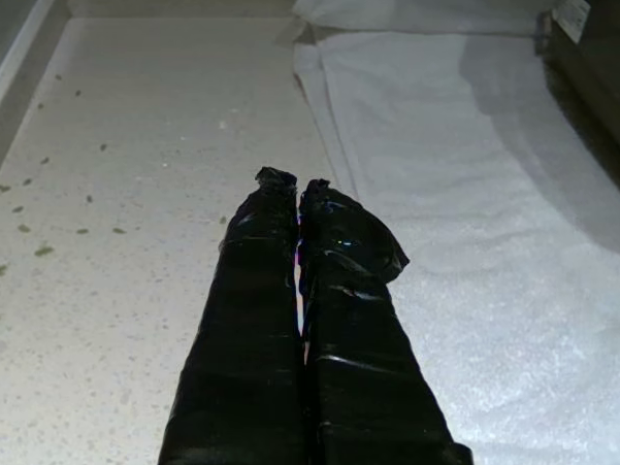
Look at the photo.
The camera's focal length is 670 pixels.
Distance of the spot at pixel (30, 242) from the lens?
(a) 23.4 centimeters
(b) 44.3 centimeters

(b) 44.3 centimeters

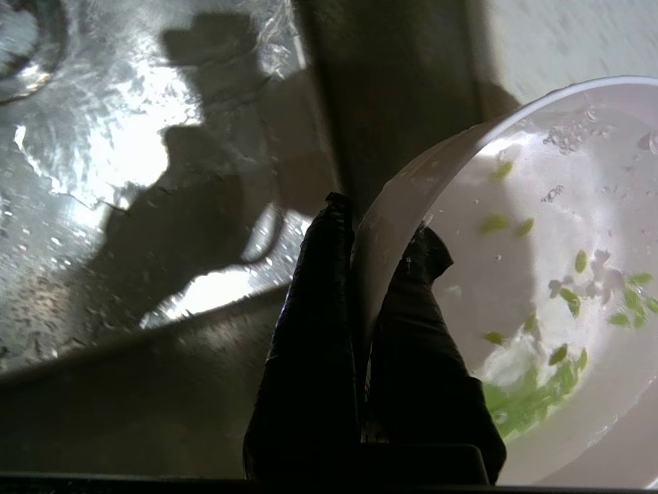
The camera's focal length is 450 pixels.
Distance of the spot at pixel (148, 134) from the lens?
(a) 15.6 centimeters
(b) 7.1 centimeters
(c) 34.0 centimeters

(c) 34.0 centimeters

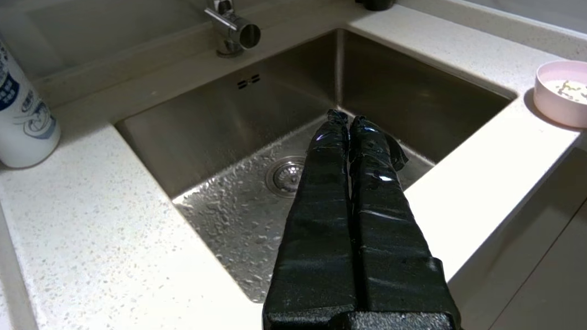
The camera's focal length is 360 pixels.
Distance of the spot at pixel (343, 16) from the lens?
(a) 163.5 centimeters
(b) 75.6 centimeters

(b) 75.6 centimeters

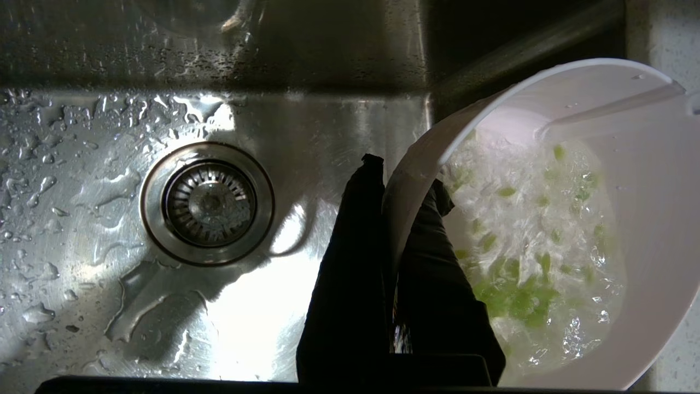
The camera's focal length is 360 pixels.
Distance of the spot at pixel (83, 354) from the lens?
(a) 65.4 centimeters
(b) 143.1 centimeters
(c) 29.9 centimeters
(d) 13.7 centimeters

(c) 29.9 centimeters

